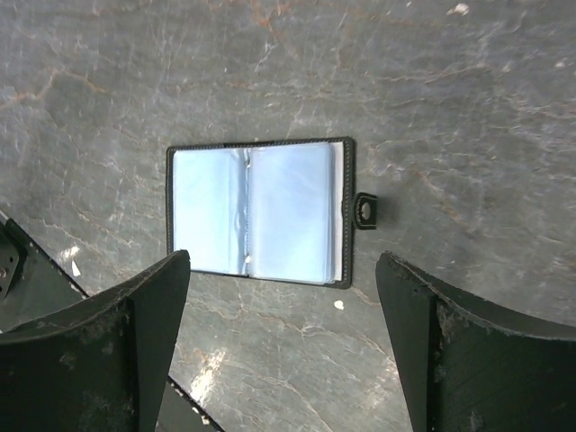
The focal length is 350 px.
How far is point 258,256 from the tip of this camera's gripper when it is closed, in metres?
0.11

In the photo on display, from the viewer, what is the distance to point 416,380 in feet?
0.35

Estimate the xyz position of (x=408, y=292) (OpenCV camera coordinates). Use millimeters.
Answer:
(39, 24, 113)

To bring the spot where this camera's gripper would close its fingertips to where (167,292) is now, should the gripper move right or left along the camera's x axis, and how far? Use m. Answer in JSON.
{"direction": "left", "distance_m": 0.039}

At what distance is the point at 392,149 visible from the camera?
23.0cm

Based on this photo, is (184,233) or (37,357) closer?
(37,357)

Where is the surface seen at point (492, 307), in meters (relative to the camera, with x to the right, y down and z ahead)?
(0.051, 0.022, 0.086)

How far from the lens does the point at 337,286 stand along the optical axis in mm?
245

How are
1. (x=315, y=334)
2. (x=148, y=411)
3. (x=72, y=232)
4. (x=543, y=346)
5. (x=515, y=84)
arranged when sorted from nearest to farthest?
1. (x=543, y=346)
2. (x=148, y=411)
3. (x=515, y=84)
4. (x=315, y=334)
5. (x=72, y=232)

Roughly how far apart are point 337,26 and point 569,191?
0.18 metres

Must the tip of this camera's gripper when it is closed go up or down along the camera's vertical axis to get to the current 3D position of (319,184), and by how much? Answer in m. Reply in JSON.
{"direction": "up", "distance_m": 0.040}

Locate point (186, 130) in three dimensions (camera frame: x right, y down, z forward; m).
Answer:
(-0.083, -0.072, 0.294)

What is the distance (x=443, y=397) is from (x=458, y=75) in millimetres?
193

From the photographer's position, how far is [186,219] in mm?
287

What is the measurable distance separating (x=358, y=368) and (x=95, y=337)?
207mm

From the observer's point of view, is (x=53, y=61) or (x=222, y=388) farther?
(x=53, y=61)

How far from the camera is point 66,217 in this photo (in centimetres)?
35.7

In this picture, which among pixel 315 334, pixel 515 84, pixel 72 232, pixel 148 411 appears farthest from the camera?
pixel 72 232

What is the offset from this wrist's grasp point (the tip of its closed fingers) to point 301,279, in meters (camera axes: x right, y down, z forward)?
(0.013, 0.026, 0.099)

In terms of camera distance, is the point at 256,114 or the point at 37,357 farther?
the point at 256,114

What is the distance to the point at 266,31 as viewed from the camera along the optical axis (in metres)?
0.26

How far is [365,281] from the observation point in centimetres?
24.0

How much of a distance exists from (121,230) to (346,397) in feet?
0.79

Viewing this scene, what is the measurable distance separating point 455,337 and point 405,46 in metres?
0.20

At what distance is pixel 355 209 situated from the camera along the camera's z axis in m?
0.23

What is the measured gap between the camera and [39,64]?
0.36 meters

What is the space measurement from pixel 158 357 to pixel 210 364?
0.20 metres
